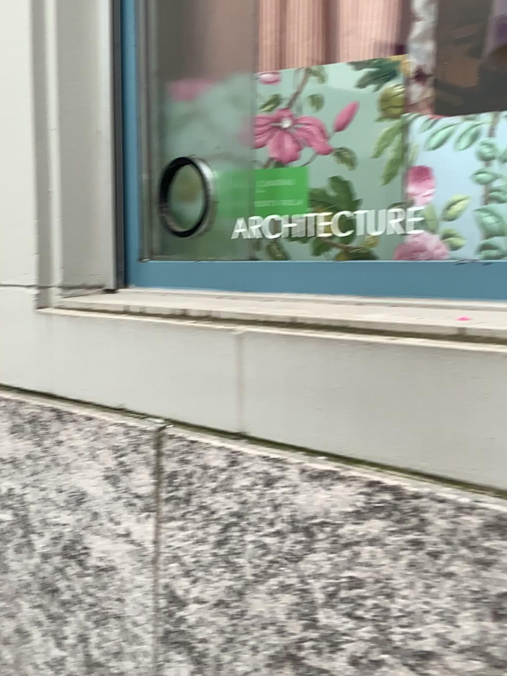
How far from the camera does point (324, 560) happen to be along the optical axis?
86 centimetres

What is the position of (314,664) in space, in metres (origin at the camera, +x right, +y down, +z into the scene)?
(0.07, 0.37, 0.87)

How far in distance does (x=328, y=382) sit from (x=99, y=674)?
24.7 inches

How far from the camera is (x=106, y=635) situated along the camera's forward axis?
114 cm

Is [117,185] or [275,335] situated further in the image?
[117,185]

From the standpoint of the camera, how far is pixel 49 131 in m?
1.27

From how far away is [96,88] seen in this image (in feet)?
4.32

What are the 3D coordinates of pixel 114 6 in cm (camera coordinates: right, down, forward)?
(-24, -57, 131)

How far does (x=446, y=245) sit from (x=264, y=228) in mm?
345

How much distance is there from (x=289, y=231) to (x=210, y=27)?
21.9 inches

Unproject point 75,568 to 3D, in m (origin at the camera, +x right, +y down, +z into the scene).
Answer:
(-0.27, 0.35, 1.18)

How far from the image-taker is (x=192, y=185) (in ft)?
4.39

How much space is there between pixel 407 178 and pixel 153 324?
0.41 metres

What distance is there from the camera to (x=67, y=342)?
1.20m

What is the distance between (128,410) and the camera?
1108mm

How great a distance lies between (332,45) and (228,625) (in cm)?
105

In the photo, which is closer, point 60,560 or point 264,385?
point 264,385

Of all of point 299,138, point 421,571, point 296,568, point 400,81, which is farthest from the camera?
point 299,138

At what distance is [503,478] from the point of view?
72cm

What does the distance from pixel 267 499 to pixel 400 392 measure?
0.73ft

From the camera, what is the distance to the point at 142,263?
4.37 feet

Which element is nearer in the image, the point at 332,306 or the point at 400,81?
the point at 332,306

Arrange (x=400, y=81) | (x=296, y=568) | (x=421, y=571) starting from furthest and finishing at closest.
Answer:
(x=400, y=81) → (x=296, y=568) → (x=421, y=571)
